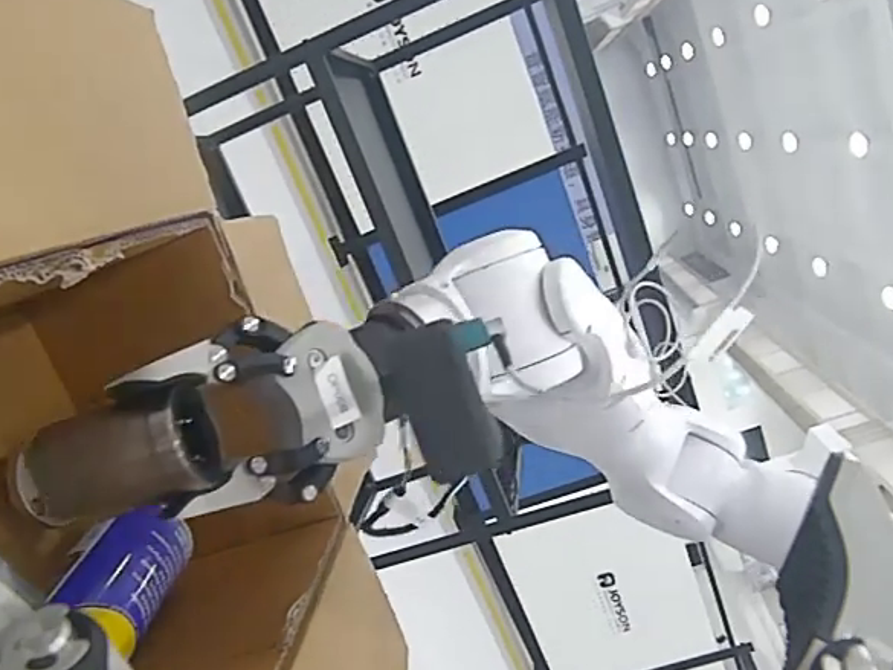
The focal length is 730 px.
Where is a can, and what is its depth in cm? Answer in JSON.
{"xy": [128, 562], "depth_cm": 42.5}
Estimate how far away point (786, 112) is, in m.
5.598
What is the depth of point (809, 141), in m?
5.489
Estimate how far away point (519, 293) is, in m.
0.443
